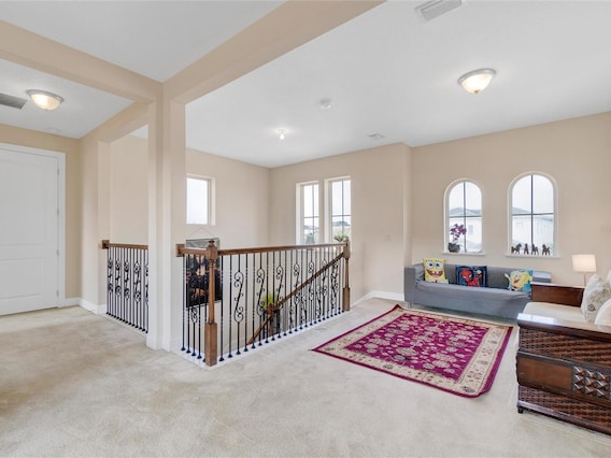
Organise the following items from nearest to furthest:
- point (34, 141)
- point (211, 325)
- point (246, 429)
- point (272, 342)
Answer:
point (246, 429)
point (211, 325)
point (272, 342)
point (34, 141)

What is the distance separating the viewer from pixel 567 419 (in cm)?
207

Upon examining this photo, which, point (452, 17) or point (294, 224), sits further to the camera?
point (294, 224)

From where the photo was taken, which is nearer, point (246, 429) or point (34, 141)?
point (246, 429)

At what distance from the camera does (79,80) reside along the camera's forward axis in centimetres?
281

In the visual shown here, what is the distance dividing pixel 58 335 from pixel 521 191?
6.74m

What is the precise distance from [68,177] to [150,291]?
3093 mm

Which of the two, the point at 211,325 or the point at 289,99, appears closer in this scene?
the point at 211,325

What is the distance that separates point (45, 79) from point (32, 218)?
251 centimetres

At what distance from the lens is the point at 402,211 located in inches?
225

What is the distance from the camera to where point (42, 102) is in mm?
3428

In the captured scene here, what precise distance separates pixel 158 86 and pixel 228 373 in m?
2.98

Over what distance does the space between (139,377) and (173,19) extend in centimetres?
290

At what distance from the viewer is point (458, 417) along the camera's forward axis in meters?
2.14

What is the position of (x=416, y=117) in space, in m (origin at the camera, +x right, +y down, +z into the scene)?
(1.56, -1.57, 4.48)

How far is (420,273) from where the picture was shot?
17.4ft

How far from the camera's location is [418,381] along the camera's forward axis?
2.65 m

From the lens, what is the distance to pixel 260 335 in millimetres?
6009

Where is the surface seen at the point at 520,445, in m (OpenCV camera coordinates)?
(1.25, 1.27, 1.88)

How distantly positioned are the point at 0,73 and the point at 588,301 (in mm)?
5860

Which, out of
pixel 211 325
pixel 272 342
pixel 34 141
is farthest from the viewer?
pixel 34 141

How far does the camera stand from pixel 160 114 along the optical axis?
333 cm

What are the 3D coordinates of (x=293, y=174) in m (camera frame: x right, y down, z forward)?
(-0.29, -1.26, 7.30)
